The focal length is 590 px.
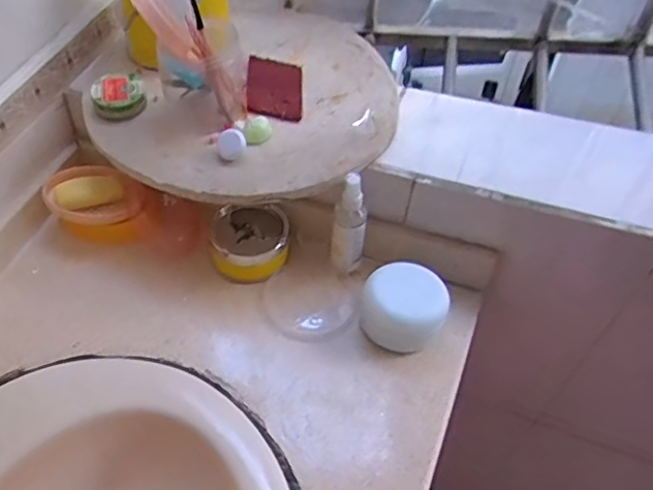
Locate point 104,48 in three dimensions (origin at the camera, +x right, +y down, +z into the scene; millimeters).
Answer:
(-322, -285, 822)

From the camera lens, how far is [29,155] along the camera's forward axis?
0.744 meters

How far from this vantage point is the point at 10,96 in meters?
0.690

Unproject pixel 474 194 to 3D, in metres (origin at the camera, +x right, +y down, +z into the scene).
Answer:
(0.153, -0.052, 0.683)

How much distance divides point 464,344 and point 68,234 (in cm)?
52.3

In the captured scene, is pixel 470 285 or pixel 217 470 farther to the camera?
pixel 470 285

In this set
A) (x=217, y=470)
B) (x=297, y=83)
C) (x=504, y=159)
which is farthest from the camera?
(x=504, y=159)

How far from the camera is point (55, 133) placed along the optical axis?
0.787 metres

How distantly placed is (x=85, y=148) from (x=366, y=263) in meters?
0.431

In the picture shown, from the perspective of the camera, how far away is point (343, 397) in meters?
0.640

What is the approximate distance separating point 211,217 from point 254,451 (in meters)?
0.303

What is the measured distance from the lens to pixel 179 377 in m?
0.642

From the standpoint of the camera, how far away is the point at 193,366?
653mm

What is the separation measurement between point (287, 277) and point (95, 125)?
308mm

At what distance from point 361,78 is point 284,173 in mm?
201

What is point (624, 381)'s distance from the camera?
0.858m

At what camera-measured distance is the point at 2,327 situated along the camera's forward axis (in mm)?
666

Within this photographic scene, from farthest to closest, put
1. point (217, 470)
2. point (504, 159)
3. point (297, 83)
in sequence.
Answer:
1. point (504, 159)
2. point (297, 83)
3. point (217, 470)

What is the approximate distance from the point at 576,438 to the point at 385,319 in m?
0.449

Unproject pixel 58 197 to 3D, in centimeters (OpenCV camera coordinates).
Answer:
(-35.0, -6.3, 72.0)

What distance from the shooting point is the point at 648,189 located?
2.855ft

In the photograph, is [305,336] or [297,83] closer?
[305,336]

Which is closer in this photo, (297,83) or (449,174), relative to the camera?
(297,83)
